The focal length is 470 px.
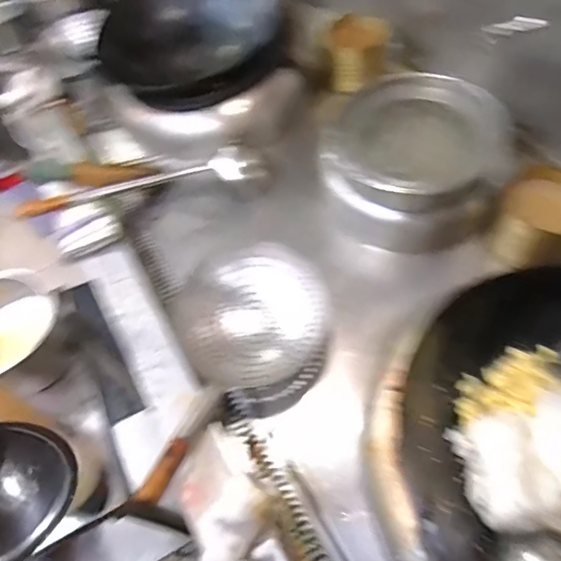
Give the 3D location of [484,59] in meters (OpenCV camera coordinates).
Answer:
(0.478, -0.517, 1.108)

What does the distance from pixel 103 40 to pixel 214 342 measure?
863 millimetres

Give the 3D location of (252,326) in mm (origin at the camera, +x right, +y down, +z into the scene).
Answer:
(-50, 81, 829)

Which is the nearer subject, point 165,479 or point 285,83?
point 165,479

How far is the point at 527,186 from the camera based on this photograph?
92.4 centimetres

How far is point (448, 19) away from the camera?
45.24 inches

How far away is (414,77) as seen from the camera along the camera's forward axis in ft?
2.957

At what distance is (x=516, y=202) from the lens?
3.088 ft

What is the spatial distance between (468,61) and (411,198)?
20.28 inches

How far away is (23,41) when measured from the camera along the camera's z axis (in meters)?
1.398

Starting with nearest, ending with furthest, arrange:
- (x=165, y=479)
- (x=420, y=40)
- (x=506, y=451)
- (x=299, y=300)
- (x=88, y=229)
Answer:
(x=506, y=451) → (x=165, y=479) → (x=299, y=300) → (x=88, y=229) → (x=420, y=40)

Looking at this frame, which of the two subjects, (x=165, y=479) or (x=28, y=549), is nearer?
(x=28, y=549)

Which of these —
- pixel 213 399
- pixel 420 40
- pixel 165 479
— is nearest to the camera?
pixel 165 479

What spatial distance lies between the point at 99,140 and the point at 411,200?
853 millimetres

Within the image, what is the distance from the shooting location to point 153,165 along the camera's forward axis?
1.073 meters

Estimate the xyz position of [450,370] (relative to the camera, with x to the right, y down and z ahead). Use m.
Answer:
(0.221, 0.117, 0.614)

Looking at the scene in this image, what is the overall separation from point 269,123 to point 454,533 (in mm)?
938

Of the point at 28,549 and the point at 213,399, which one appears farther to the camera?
the point at 213,399

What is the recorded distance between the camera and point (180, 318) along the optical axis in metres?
0.792

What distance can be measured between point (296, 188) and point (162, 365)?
1.647 ft

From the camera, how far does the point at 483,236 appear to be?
35.50 inches

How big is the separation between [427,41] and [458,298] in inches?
34.18

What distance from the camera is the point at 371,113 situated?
906mm
